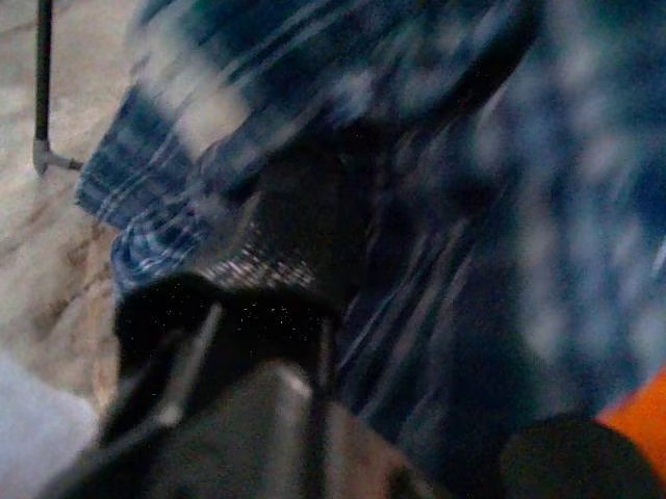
Tell me the distance from the viewpoint to point [249, 361]. 7.1 centimeters
what is distance of point [234, 447] to the camera 5.8 centimeters
Kindly provide the distance between point [190, 356] and point [145, 409]. 1.2 centimeters
depth of point [190, 356] 6.3 centimeters
Camera distance of point [321, 435]? 5.8 centimeters
How far into the scene is point [204, 383], counting from the camera? 6.2 centimeters
